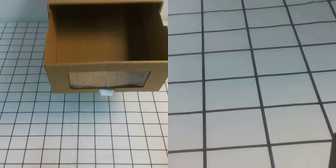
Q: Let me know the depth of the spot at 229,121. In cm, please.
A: 30.0 centimetres.
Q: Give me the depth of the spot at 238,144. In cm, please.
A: 28.2 centimetres.
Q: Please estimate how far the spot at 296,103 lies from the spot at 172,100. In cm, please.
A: 10.6 centimetres.
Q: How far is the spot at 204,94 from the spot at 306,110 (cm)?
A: 8.7 centimetres.
